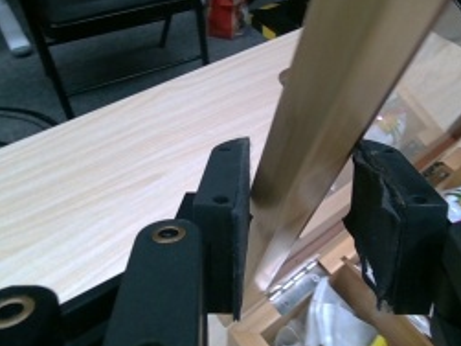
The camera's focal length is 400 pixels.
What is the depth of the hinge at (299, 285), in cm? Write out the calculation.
True size ≈ 3.6 cm
Edge pixels: (274, 304), (323, 268)
Size in pixels = √((323 - 274)² + (304 - 268)²) = 61 px
Depth = focal length · true size / size in pixels = 400 · 3.6 / 61 = 23.6 cm
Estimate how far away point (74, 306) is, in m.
0.06
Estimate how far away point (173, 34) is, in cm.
163.0
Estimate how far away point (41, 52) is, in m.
0.98
